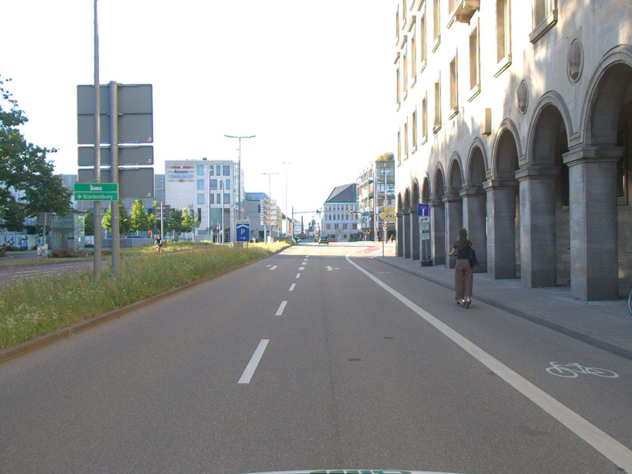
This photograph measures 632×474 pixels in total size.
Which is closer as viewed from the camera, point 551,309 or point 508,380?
point 508,380

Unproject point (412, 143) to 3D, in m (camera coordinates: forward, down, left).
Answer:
(38.76, -5.46, -5.88)

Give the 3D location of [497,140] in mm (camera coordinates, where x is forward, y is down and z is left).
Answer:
(20669, -3017, -5906)

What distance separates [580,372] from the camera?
735 cm

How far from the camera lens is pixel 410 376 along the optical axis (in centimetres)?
716

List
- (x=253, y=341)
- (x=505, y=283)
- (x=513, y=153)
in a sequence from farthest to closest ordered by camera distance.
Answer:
(x=513, y=153) > (x=505, y=283) > (x=253, y=341)

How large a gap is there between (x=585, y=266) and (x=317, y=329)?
6.94m

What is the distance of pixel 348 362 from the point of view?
7.94 meters

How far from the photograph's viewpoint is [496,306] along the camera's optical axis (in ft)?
47.7

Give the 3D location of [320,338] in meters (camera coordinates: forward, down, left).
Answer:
(9.69, 1.47, -0.07)

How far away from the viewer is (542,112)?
16.7m

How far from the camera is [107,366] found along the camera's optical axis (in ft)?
24.6

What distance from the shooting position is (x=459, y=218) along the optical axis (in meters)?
28.4

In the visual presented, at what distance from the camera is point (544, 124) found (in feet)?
56.0

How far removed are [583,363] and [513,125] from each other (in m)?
12.1

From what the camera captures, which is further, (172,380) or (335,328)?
(335,328)

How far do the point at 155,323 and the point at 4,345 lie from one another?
328 cm

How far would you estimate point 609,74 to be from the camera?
12981mm

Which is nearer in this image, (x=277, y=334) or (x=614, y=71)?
(x=277, y=334)

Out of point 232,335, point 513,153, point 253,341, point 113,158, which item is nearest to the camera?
point 253,341

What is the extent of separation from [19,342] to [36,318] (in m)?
0.41

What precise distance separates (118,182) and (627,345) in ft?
37.4

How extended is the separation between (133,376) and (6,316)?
411 centimetres
